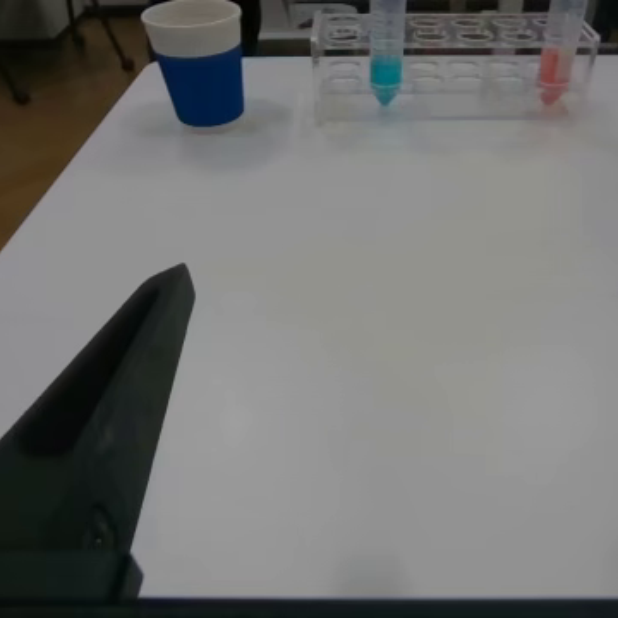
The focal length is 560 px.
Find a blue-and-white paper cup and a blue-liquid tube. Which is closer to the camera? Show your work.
Blue-and-white paper cup: at (194, 33), depth ≈ 41.5 cm
Blue-liquid tube: at (388, 59), depth ≈ 46.2 cm
Depths: 41.5 < 46.2
Answer: blue-and-white paper cup
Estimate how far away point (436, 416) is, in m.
0.271
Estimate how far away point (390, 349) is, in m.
0.303
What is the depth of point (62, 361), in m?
0.297
